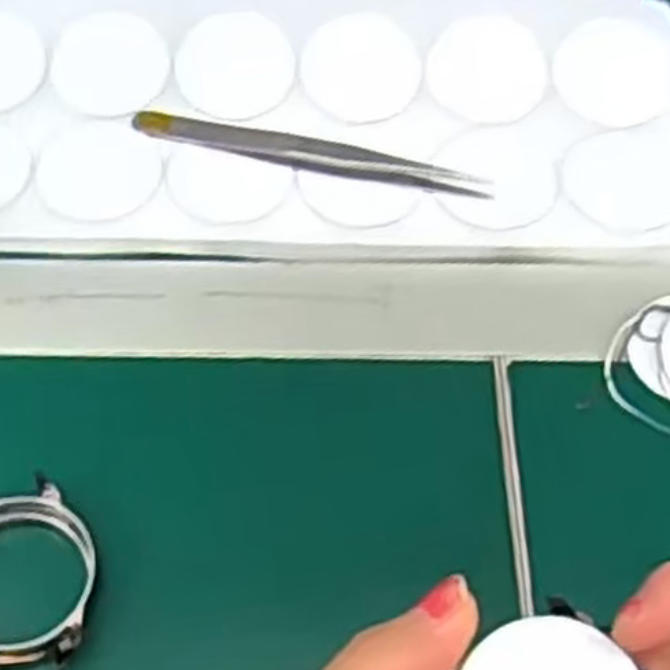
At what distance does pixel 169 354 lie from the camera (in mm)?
363

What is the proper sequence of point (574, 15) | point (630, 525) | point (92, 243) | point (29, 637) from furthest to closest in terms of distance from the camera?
point (574, 15) > point (92, 243) > point (630, 525) > point (29, 637)

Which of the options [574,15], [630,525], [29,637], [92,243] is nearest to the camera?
[29,637]

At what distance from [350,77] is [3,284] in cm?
14.6

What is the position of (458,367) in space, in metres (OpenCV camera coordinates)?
(0.040, 0.011, 0.362)

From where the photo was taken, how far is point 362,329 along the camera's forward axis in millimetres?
369

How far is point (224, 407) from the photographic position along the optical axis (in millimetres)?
358

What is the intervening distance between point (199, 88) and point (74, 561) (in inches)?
7.28

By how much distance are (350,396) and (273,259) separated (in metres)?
0.06

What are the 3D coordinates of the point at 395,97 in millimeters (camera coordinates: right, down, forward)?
(22, -86, 403)

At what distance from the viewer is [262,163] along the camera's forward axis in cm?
39.1

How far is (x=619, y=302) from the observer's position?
1.223 ft

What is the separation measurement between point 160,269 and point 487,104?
0.431 ft

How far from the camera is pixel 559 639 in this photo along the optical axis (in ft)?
0.82

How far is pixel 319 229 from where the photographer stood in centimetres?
38.5

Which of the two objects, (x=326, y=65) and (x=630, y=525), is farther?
(x=326, y=65)

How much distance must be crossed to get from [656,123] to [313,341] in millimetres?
151

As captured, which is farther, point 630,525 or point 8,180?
point 8,180

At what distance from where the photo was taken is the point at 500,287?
0.37 meters

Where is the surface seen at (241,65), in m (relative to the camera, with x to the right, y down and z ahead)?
(-0.035, -0.100, 0.408)

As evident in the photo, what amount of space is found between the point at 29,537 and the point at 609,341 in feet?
0.63

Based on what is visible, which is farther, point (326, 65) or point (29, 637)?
point (326, 65)

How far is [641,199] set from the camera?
39.2 cm
